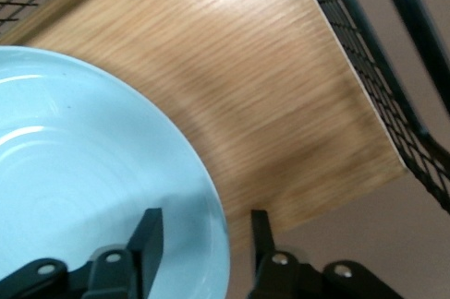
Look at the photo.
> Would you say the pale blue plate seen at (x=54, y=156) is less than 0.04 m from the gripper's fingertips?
No.
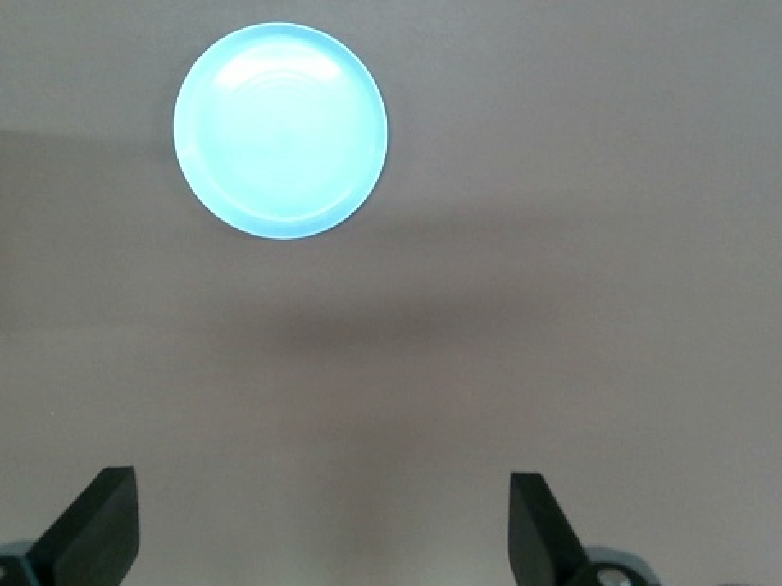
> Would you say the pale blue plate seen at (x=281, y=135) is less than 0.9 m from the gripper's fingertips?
Yes.
